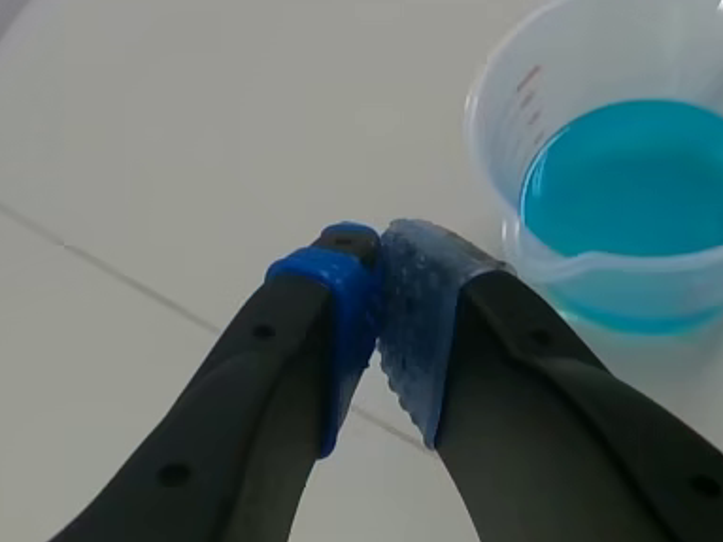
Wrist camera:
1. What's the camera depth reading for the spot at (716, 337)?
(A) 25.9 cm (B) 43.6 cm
(A) 25.9 cm
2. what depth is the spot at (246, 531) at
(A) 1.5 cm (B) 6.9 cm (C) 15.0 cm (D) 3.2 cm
(B) 6.9 cm
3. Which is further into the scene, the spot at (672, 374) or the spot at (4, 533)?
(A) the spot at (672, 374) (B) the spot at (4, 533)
(B) the spot at (4, 533)
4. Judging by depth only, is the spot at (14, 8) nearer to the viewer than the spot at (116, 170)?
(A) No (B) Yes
(A) No
